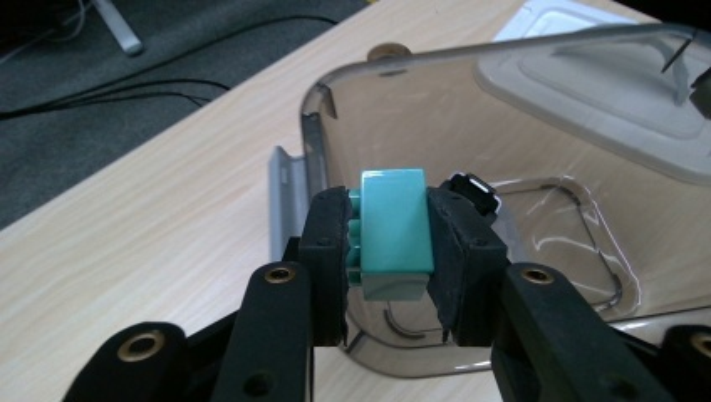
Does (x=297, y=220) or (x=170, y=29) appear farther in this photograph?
(x=170, y=29)

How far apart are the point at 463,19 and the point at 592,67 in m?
0.15

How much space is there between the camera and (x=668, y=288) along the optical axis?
261 millimetres

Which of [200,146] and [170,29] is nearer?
[200,146]

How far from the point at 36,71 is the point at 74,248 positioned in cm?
155.5

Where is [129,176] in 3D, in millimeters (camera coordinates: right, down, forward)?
(-210, -23, 338)

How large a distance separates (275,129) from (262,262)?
0.446 ft

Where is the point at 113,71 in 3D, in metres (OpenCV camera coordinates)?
(-0.911, -0.490, 1.359)

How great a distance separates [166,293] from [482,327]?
0.880 feet

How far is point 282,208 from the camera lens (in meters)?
0.19

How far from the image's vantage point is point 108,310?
0.28 metres

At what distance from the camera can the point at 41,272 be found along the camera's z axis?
0.965ft

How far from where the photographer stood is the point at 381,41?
16.30 inches

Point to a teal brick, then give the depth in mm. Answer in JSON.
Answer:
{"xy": [389, 228], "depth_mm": 99}

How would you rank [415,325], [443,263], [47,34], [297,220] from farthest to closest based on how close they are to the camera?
[47,34] → [415,325] → [297,220] → [443,263]

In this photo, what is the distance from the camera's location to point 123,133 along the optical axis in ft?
3.95

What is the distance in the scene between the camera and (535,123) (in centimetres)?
34.2

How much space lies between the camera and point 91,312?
0.28m
